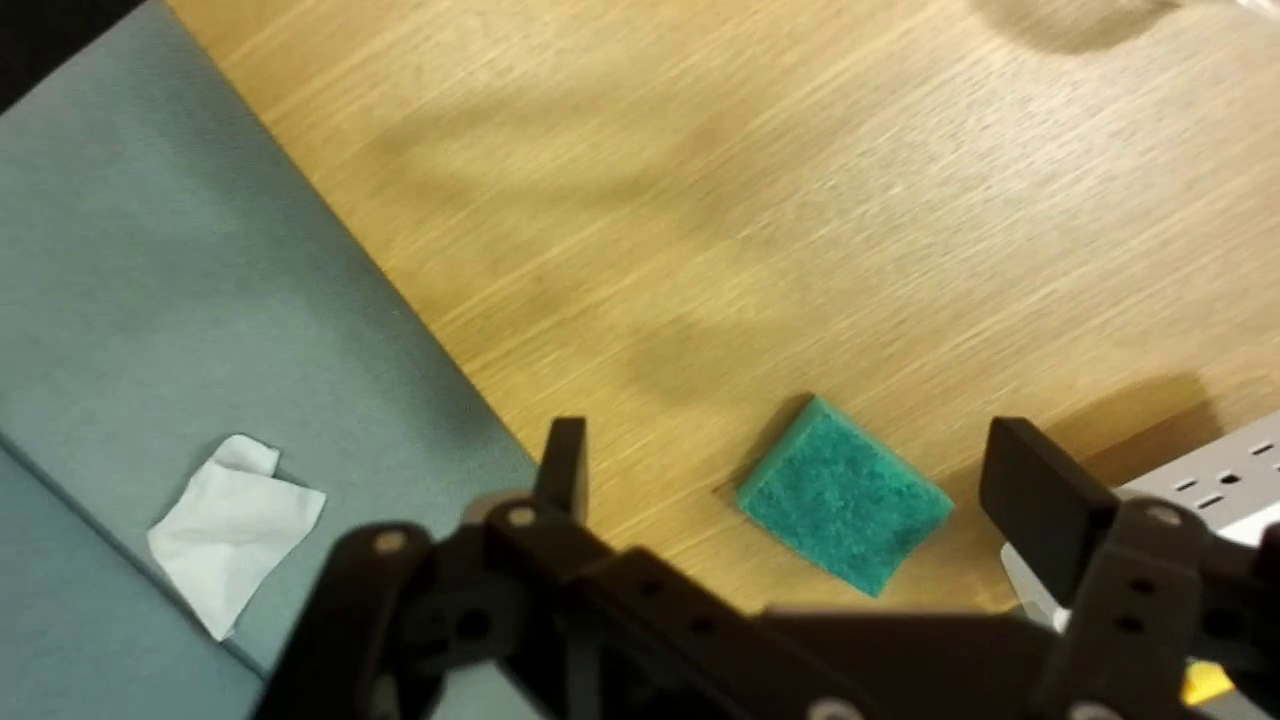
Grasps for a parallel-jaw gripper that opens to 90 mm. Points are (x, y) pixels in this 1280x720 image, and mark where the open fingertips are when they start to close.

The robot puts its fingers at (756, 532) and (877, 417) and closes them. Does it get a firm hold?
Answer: Yes

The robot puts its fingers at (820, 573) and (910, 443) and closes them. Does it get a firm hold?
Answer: Yes

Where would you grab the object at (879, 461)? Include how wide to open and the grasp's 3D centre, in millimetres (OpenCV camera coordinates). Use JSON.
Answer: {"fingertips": [[782, 557], [905, 431]], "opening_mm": 86, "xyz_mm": [94, 64, 351]}

